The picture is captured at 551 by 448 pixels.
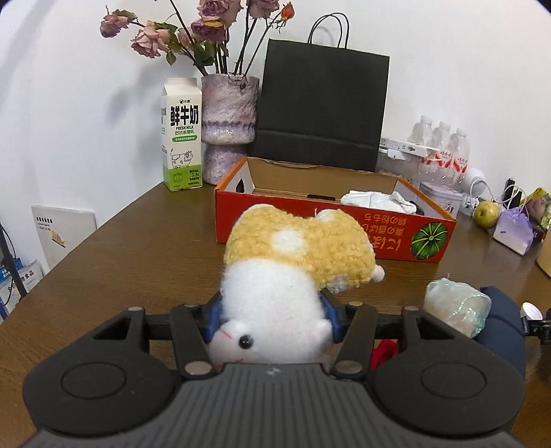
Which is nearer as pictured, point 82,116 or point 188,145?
point 188,145

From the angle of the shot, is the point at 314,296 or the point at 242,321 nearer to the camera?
the point at 242,321

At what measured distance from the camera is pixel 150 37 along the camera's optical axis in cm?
30.7

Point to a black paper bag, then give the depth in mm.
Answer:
[320, 110], 467 mm

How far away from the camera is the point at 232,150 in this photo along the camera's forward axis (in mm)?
513

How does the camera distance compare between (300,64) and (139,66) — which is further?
(139,66)

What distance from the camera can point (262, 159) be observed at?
0.495m

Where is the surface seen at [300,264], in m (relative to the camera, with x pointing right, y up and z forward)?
(0.014, -0.018, 0.133)

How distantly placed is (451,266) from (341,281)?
0.286 m

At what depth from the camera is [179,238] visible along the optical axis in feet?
1.083

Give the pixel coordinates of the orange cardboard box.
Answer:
[275, 201]

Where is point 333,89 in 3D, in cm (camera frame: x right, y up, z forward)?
(11.7, 27.7, 44.5)

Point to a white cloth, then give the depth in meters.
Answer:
[378, 200], 0.346 meters

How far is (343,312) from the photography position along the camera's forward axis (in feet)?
0.356

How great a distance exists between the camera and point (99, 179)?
0.672 meters

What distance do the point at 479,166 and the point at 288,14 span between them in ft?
2.213

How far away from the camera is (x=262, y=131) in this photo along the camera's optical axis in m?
0.492

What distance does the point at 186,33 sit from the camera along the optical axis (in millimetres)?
408

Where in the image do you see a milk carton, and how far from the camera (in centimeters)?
[180,138], 45.8 centimeters

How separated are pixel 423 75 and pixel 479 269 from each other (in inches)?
19.55

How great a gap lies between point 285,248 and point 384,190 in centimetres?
44.3
